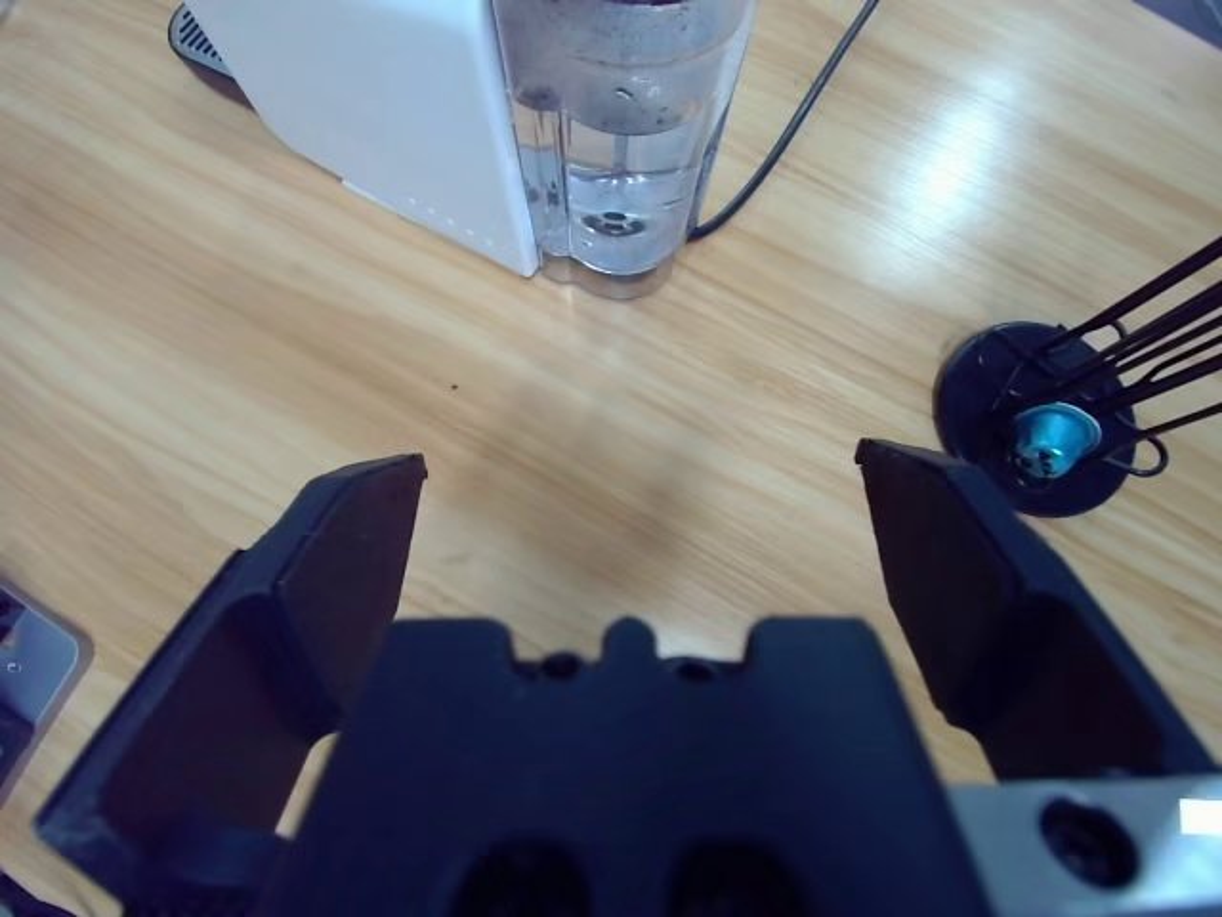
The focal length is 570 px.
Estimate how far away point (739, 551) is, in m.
0.289
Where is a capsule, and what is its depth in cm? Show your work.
Position in the image: (1049, 436)
Opposite edges: (1024, 411), (1075, 465)
Span in pixels = √((1075 − 1024)² + (465 − 411)²) = 74 px
Real span ≈ 3.4 cm
Distance from the camera = focal length × real span ÷ span in pixels = 570 × 3.4 ÷ 74 = 26.2 cm
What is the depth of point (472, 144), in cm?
23.0
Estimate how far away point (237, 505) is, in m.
0.284
